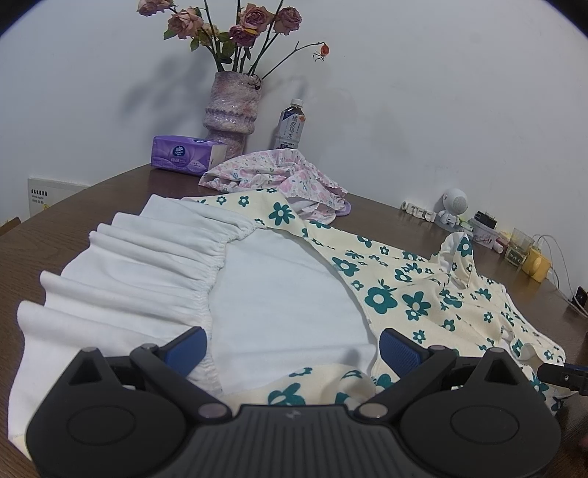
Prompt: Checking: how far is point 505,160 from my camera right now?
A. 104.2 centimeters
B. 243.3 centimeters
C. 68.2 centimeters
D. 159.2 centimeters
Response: C.

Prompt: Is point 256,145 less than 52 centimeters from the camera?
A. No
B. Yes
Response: A.

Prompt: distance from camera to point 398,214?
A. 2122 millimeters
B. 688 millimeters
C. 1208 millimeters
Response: B.

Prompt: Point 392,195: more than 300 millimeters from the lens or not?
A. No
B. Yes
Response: B.

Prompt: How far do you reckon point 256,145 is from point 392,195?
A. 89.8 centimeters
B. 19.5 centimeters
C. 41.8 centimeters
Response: C.

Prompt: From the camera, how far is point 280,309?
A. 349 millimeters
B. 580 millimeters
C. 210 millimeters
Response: C.

